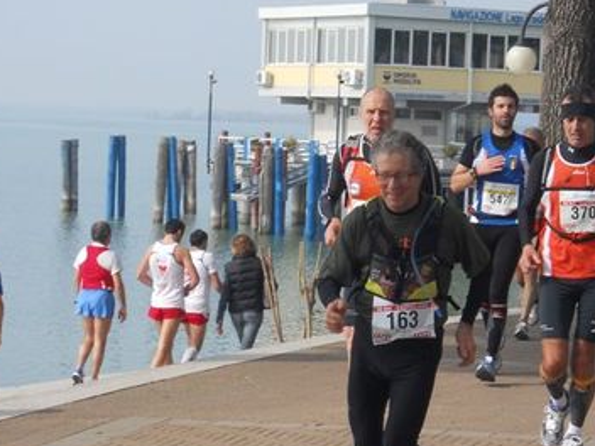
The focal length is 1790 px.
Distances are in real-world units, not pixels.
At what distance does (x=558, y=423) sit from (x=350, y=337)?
260 centimetres

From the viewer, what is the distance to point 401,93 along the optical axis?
74192mm

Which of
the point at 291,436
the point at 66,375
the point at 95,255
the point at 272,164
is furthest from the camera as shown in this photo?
the point at 272,164

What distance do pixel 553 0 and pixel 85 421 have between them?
801 centimetres

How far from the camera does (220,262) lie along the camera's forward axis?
51.5m

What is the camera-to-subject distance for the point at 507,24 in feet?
252

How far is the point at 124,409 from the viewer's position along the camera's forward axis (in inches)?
464

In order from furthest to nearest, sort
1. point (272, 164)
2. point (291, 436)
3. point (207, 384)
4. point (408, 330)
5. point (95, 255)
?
point (272, 164), point (95, 255), point (207, 384), point (291, 436), point (408, 330)

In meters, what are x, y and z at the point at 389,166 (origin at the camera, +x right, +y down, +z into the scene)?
(0.38, -0.24, 7.44)

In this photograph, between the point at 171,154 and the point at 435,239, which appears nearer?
the point at 435,239

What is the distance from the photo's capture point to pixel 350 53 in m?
75.2

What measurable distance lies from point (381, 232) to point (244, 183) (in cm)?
6450

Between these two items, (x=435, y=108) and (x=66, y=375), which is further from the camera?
(x=435, y=108)

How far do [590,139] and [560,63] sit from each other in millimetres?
7861

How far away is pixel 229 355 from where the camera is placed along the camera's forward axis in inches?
590

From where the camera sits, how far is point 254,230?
219 feet

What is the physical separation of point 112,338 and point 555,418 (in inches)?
786

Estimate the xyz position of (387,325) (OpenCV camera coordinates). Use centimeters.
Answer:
(38, 43, 747)

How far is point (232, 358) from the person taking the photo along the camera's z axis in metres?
14.7

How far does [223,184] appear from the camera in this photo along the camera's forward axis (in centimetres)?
6676

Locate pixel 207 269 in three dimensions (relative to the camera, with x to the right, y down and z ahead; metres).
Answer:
(-1.06, 0.55, 21.09)

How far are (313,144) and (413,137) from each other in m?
60.8

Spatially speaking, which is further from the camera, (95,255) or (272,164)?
(272,164)
